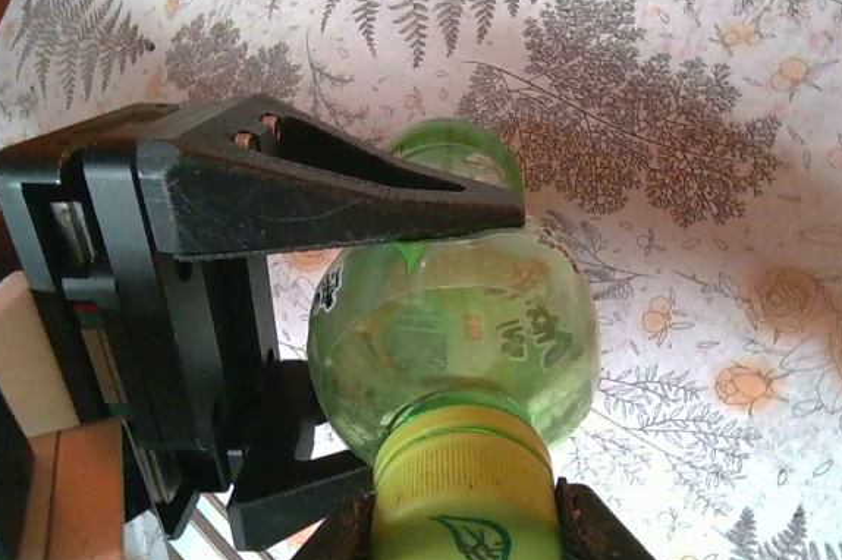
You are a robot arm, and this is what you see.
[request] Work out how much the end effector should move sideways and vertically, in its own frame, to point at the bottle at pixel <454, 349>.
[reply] left 0.1 in and up 0.8 in
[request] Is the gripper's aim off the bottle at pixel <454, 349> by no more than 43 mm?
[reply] yes
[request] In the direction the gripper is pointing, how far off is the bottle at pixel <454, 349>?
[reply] about 0.8 in
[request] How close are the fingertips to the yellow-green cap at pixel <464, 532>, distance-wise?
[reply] about 0.5 in
